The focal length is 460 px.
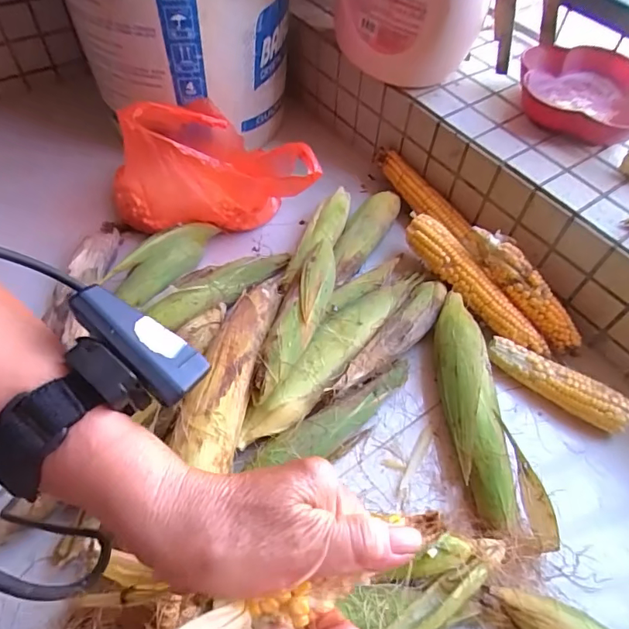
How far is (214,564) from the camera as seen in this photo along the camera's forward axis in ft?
0.611

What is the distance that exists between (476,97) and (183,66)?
1.216ft

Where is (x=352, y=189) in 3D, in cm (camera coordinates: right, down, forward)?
(5.8, -18.8, 69.6)

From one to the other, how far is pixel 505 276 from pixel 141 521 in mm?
461

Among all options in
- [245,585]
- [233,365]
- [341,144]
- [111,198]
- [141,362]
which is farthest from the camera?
[341,144]

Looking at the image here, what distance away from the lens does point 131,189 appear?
584 millimetres

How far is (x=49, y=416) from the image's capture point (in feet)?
0.651

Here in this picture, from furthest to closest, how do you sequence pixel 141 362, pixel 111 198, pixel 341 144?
pixel 341 144 > pixel 111 198 > pixel 141 362

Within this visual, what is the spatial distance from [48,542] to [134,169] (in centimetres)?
40.2

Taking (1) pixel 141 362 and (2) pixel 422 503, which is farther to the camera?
(2) pixel 422 503

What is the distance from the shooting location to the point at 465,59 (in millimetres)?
612

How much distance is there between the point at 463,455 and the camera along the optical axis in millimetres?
441

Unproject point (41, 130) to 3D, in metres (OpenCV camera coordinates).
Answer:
(-0.436, -0.294, 0.741)

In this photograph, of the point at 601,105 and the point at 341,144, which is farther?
the point at 341,144

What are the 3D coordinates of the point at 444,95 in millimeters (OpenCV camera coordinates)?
(167, -282, 597)

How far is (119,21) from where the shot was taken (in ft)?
1.747

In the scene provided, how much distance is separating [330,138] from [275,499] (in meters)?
0.698

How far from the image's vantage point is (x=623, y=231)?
46.9cm

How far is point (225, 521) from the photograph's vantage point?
193 millimetres

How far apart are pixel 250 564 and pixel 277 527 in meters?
0.017

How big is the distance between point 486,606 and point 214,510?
305 millimetres

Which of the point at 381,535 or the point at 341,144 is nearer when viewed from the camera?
the point at 381,535

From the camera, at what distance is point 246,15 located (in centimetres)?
54.9
